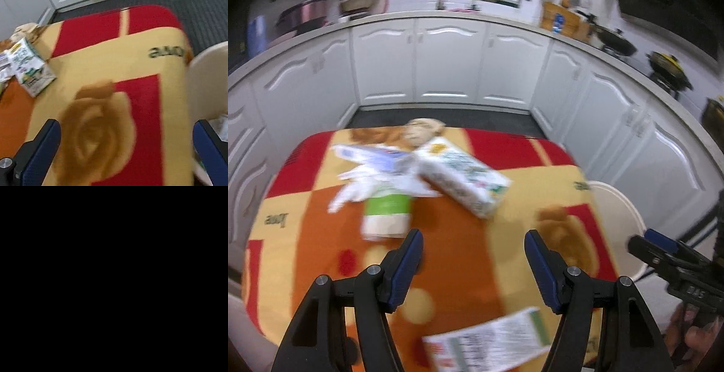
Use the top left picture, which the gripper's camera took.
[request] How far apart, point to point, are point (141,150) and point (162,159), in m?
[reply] That's roughly 0.022 m.
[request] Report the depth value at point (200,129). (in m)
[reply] It's 0.104 m away.
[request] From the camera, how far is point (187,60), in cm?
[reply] 28.3 cm, roughly.
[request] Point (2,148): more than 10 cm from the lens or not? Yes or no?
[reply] Yes.
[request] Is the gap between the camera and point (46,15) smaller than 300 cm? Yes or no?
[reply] Yes.
